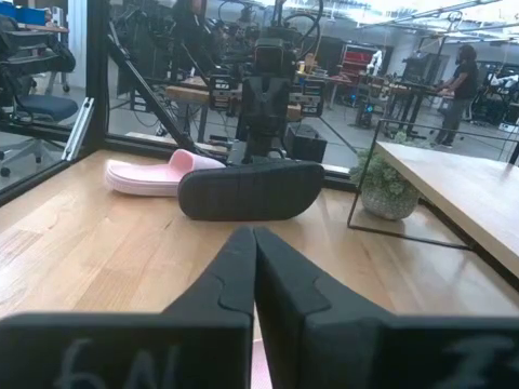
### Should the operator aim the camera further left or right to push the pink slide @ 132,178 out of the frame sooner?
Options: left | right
right

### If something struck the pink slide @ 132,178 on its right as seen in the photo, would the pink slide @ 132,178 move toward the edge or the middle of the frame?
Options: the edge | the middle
the edge

